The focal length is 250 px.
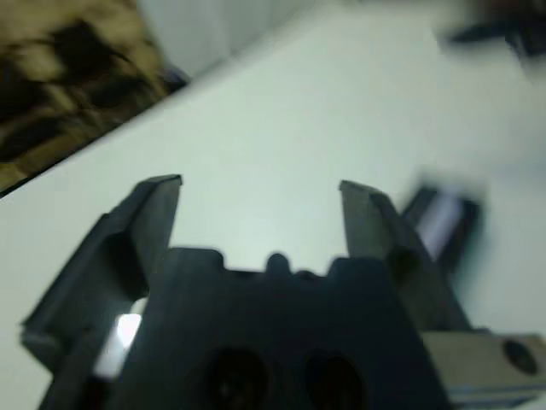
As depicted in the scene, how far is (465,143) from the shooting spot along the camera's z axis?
0.976 ft

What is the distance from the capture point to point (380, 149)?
32.5 cm

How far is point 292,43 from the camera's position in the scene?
2.333ft

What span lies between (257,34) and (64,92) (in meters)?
1.857

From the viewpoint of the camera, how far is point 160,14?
6.987 feet

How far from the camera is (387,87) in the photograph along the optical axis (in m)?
0.435

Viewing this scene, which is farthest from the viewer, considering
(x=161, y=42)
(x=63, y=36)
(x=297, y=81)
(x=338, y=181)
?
(x=161, y=42)

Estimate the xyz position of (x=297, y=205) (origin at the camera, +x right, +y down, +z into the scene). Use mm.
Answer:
(45, -1, 287)

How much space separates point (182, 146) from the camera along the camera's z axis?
1.467 feet

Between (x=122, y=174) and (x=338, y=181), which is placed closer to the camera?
(x=338, y=181)

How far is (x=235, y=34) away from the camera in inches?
97.83

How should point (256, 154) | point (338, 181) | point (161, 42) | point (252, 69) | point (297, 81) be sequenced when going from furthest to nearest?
point (161, 42)
point (252, 69)
point (297, 81)
point (256, 154)
point (338, 181)

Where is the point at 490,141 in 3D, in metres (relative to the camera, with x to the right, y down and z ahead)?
(0.275, -0.076, 0.292)

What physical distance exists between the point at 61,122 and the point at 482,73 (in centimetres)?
255.8

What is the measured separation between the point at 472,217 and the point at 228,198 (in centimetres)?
24.4

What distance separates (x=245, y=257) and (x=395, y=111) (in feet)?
1.047

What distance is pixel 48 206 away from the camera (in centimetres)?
40.0

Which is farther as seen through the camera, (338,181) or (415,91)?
(415,91)

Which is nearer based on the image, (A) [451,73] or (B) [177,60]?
(A) [451,73]

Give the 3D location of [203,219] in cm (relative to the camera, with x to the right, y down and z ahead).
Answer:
(-6.5, 1.6, 30.2)

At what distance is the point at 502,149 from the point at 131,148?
1.856 ft

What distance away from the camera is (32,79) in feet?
6.040

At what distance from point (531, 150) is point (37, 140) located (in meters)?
2.549
